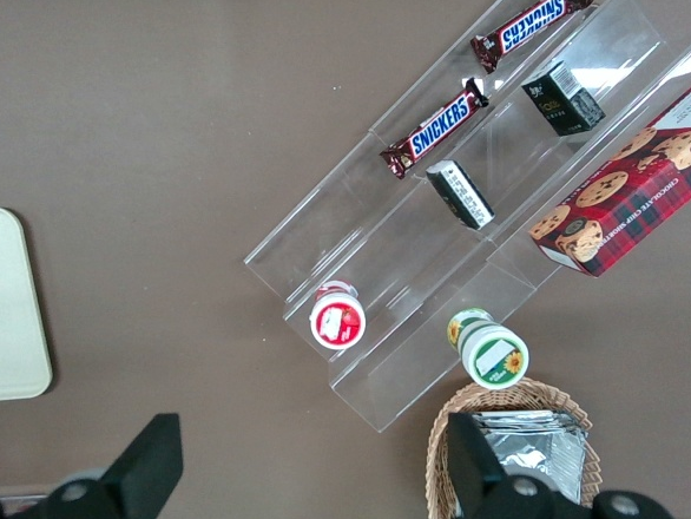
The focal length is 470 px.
Compute the depth of the spot at (534,163) in camera coordinates. No need to be exact. Use a full sentence.
The distance between the lens and the spot at (534,163) is 23 inches.

From this vantage point, how far off is the spot at (252,83)? No need to be exact. Use a full sentence.
From the lens, the spot at (252,83) is about 22 inches away.

If I drew a straight line from the spot at (278,37) to the spot at (534,163), how long would it be? No need to be exact. Use a full sentence.
Going straight from the spot at (278,37) to the spot at (534,163) covers 14 inches.

does the spot at (452,336) exceed 11 inches in distance from the camera
Yes.

From the viewpoint of this shot, is the spot at (278,37) under 40 inches away?
Yes.

Which is further off, the spot at (342,34) or the spot at (243,475)? Use a full sentence.
Comparing the spot at (243,475) and the spot at (342,34), the more distant object is the spot at (243,475).

Work out how far the spot at (243,475) is from the spot at (342,34). No need to be exact. Use a full sentence.
In the real scene, the spot at (243,475) and the spot at (342,34) are separated by 23 inches, point to point.

